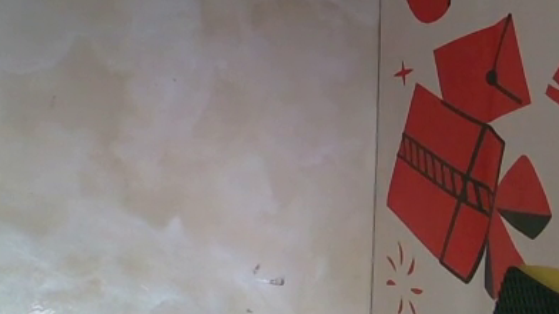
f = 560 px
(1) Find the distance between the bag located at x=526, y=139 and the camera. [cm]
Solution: Roughly 14.1 centimeters from the viewpoint.
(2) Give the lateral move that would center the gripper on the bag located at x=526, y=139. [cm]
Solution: Close to 7.7 centimeters to the right.
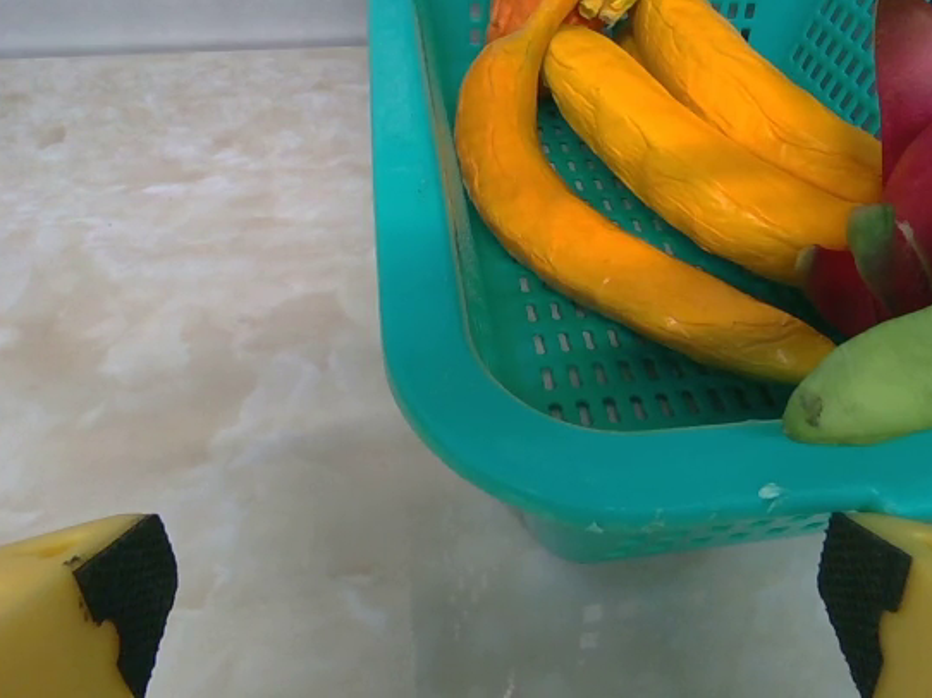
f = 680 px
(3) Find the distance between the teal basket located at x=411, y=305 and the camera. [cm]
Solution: Roughly 10.6 centimeters from the viewpoint.
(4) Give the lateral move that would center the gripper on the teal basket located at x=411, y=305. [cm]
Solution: Close to 1.4 centimeters to the left.
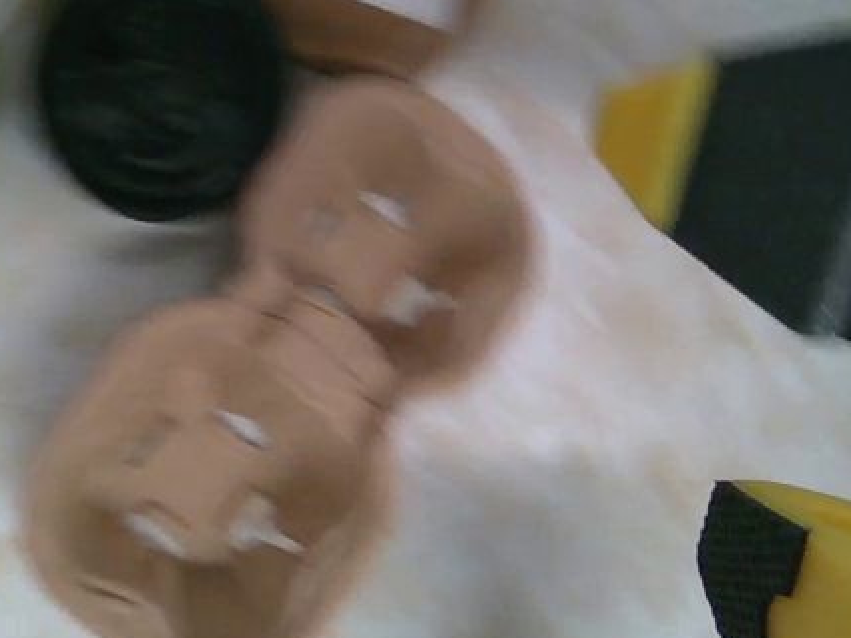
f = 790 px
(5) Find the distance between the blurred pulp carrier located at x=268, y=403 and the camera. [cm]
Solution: Roughly 27.2 centimeters from the viewpoint.
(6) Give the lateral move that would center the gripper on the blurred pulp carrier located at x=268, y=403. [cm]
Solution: Close to 1.7 centimeters to the left.
